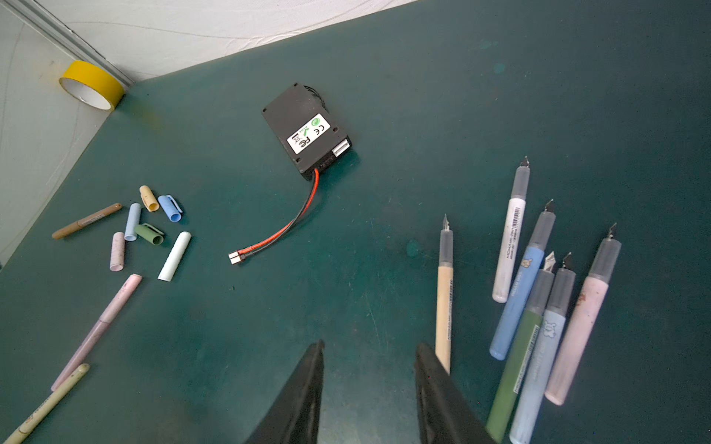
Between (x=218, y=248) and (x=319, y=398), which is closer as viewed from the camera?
(x=319, y=398)

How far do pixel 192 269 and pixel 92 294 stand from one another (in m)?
0.174

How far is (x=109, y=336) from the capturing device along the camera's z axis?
0.987ft

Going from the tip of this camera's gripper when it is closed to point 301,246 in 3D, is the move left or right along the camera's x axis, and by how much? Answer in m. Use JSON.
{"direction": "left", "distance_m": 0.070}

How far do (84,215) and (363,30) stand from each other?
1.841ft

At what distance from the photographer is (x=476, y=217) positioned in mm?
222

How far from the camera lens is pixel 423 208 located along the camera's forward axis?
24.2 cm

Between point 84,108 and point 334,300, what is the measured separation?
78.4cm

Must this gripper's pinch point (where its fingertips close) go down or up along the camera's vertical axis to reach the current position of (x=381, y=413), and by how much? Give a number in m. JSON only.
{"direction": "down", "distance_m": 0.088}

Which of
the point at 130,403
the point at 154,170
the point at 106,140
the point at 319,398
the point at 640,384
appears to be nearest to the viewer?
the point at 319,398

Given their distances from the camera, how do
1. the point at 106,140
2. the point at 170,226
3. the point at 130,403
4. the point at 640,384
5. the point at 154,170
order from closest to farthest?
1. the point at 640,384
2. the point at 130,403
3. the point at 170,226
4. the point at 154,170
5. the point at 106,140

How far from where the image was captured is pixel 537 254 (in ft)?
0.607

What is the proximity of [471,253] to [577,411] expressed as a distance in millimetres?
109

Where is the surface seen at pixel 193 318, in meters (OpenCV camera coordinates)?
(-0.192, 0.107, 0.273)

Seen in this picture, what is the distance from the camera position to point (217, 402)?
0.226 m

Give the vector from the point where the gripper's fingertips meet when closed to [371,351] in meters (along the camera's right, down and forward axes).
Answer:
(0.004, 0.055, 0.109)

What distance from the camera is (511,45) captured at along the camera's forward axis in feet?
0.957

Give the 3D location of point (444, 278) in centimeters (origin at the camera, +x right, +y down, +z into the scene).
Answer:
(6.0, 4.8, 19.8)

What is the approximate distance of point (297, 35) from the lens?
46.1cm

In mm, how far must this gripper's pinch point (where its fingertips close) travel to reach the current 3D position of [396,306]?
122

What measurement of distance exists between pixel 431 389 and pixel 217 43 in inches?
26.79

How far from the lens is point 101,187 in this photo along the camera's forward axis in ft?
1.501

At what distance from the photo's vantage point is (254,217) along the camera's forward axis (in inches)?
12.08

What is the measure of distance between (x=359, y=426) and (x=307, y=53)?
47.8 centimetres

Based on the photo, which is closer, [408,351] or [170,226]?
[408,351]

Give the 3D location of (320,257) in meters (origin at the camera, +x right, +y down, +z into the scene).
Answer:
(-0.048, 0.042, 0.254)

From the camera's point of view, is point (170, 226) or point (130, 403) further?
point (170, 226)
